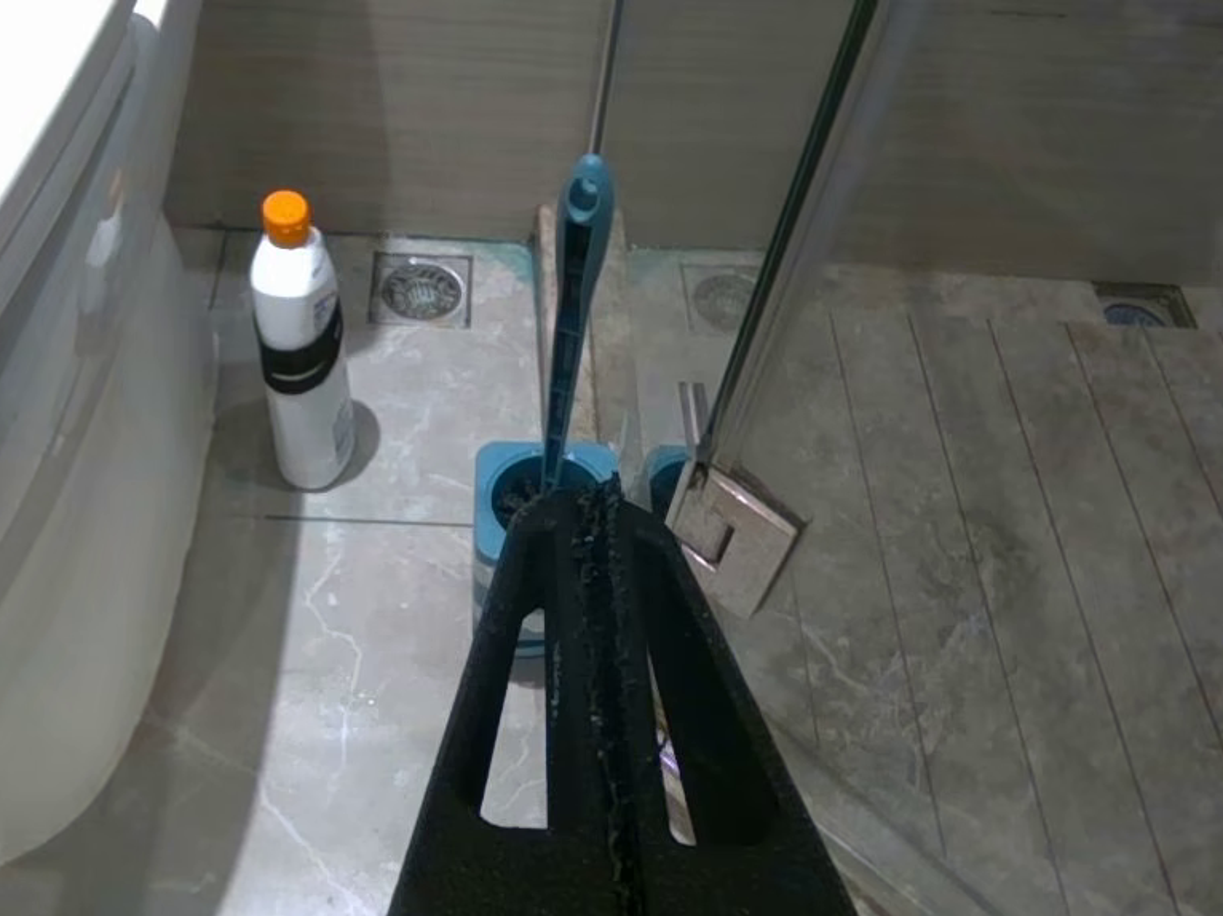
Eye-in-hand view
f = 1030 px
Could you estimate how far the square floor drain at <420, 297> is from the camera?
approx. 0.921 metres
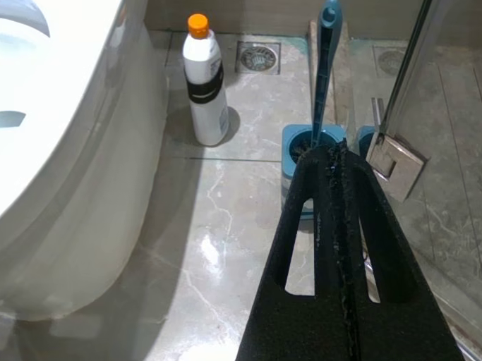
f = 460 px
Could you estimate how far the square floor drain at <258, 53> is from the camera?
approx. 0.933 metres
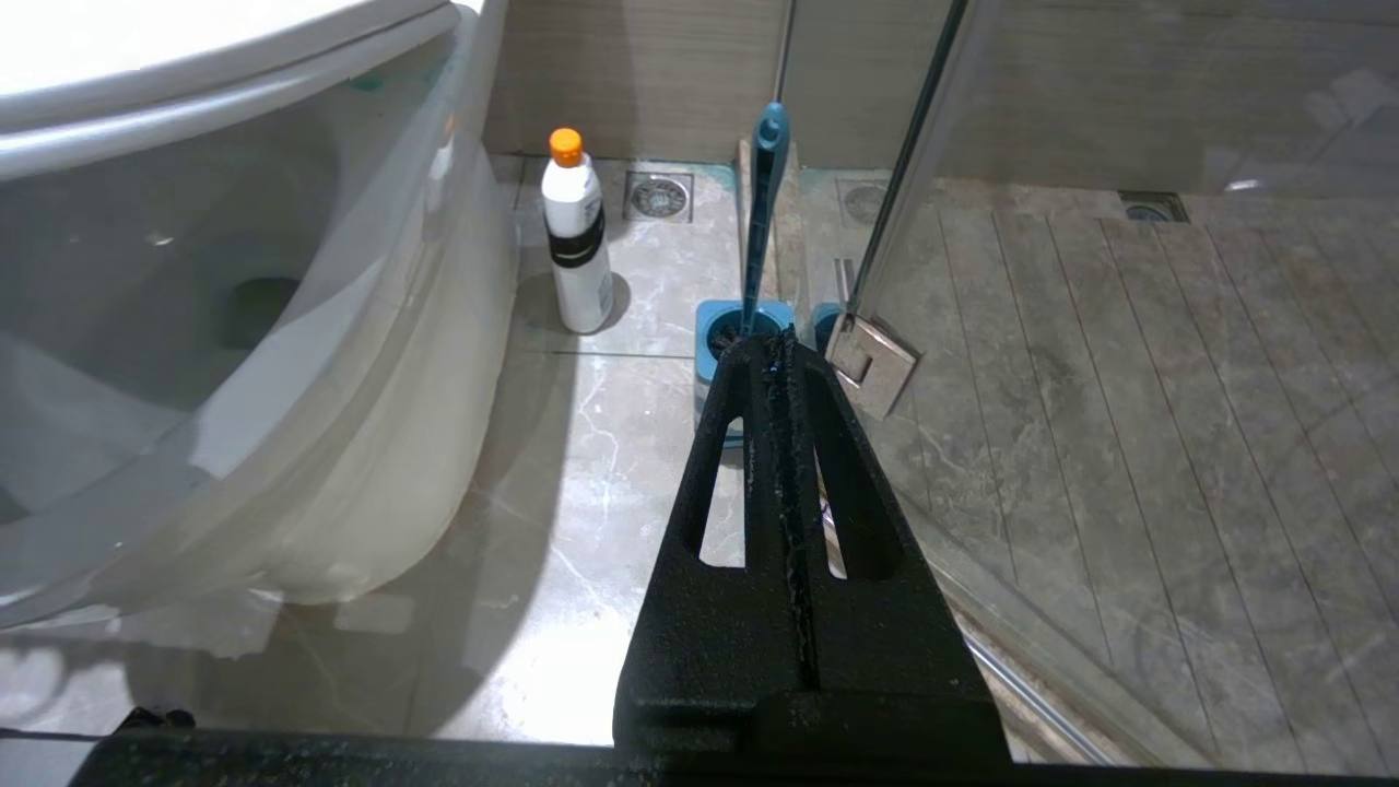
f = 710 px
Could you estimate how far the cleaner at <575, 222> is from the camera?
approx. 0.679 metres
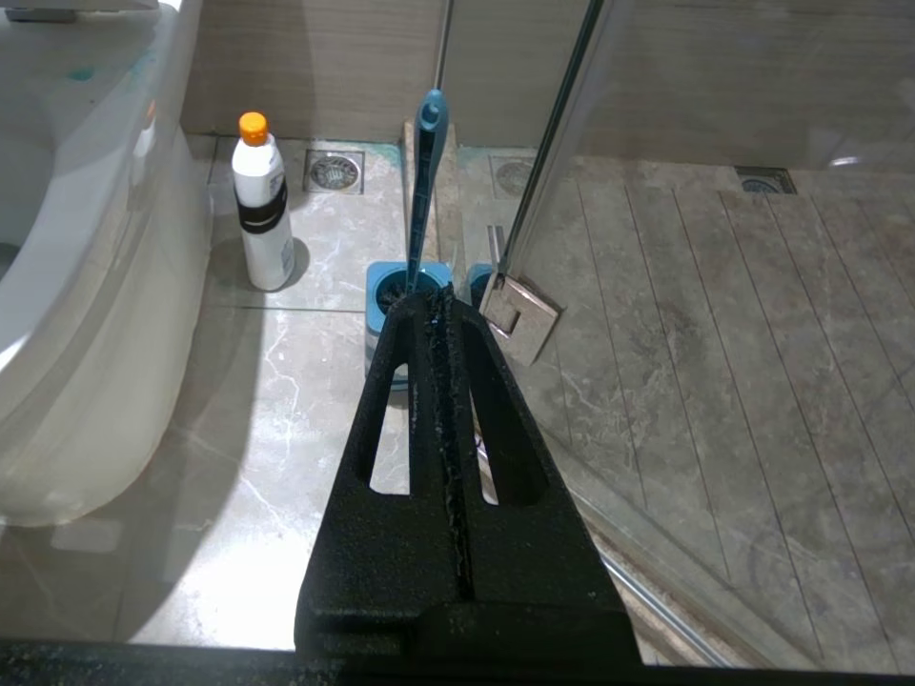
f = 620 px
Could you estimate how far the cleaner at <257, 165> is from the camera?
approx. 0.661 metres
